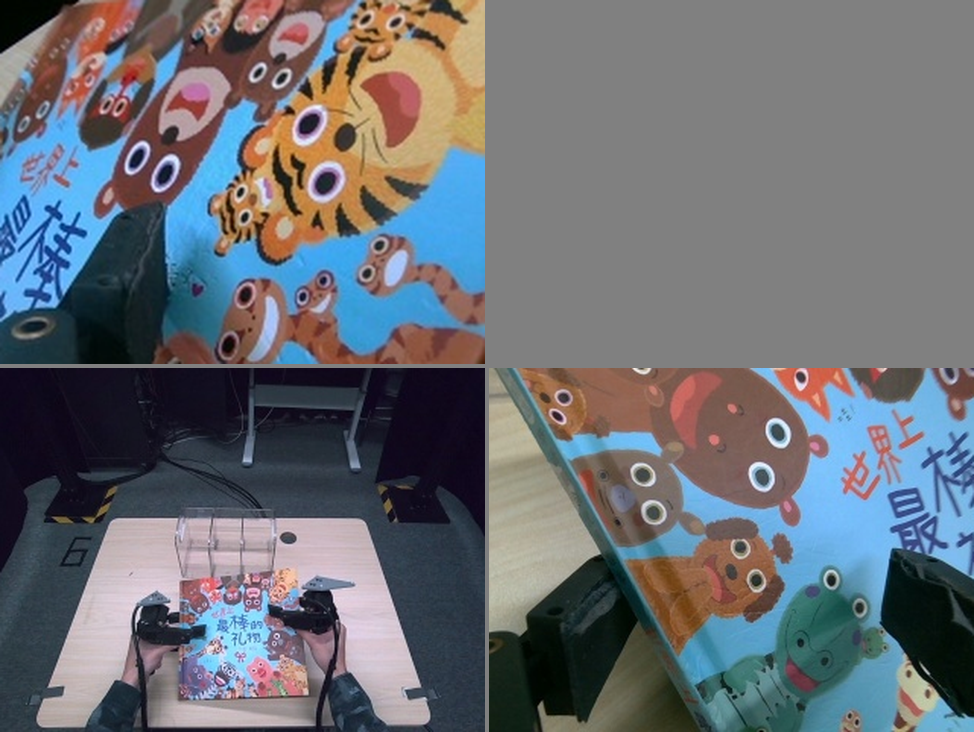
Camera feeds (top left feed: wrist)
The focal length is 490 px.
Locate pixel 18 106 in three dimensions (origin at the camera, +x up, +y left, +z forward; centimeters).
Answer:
(3.6, 10.7, 23.0)

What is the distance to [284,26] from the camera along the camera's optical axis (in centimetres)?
12.7

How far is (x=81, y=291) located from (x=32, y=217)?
124 millimetres

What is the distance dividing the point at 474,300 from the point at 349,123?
0.128ft

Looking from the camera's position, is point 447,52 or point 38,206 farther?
point 38,206

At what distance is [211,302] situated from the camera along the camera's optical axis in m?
0.09

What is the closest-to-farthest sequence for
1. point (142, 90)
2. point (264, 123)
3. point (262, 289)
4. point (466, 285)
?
point (466, 285) < point (262, 289) < point (264, 123) < point (142, 90)

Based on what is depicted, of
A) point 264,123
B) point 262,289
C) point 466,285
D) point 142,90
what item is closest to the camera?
point 466,285

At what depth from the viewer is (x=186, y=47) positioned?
166 millimetres

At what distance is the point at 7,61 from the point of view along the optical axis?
0.49m

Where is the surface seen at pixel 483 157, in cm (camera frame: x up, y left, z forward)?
(0.4, -3.6, 7.4)

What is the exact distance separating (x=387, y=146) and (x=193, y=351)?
0.05m

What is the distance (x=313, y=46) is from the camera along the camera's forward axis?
0.11m

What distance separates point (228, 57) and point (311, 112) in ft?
0.17

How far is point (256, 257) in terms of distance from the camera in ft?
0.30

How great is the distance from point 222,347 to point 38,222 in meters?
0.11

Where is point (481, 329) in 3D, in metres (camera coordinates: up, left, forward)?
(-0.020, -0.032, 0.064)

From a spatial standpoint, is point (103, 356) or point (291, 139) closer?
point (103, 356)

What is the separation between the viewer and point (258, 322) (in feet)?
0.28

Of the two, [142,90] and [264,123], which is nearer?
[264,123]

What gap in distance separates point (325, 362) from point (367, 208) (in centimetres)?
2.6

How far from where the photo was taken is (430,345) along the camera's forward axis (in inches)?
2.64

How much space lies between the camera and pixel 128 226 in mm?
90
